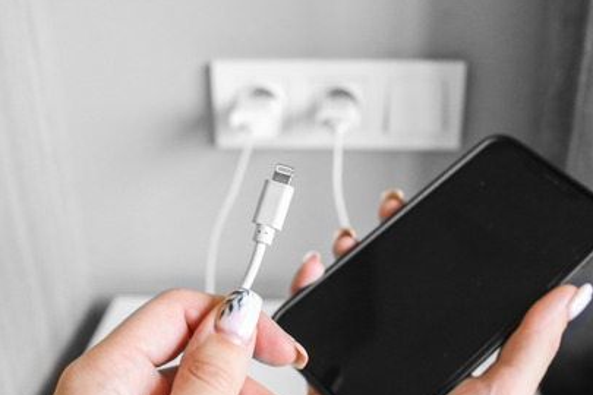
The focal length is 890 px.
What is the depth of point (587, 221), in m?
0.353
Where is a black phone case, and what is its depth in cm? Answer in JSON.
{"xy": [492, 343], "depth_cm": 34.9}
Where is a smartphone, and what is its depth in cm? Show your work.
Location: (441, 286)
Edges: (318, 391), (570, 177)
Apparent span = sqrt((570 - 318)**2 + (391 - 177)**2) = 331 px
Real span ~ 13.5 cm
Depth = focal length * real span / apparent span = 890 * 13.5 / 331 = 36.3 cm
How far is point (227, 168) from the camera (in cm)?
50.1
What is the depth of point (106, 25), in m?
0.464
